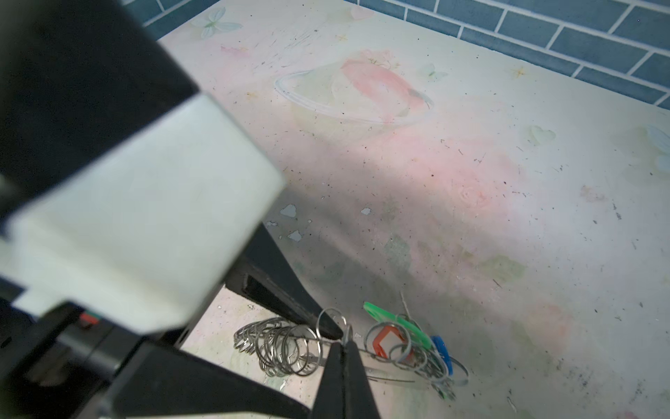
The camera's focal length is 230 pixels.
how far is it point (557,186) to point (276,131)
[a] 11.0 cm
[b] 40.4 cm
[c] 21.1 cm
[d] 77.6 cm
b
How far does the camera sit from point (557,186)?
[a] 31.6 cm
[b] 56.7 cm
a
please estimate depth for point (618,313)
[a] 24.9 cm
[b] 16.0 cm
a
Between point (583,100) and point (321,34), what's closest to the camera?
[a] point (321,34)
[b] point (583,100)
b
